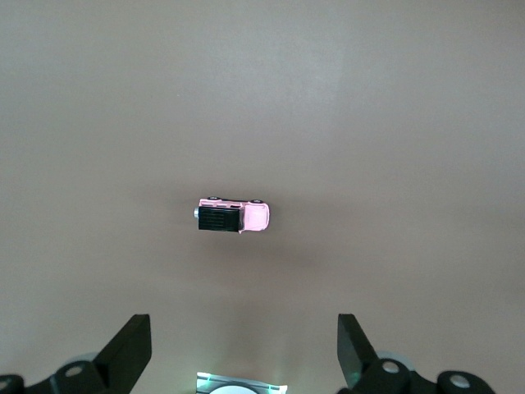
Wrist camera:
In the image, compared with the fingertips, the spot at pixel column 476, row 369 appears lower.
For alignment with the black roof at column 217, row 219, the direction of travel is left.
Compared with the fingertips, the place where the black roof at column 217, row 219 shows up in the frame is higher.
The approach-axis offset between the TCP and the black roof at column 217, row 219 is 38.4 cm.
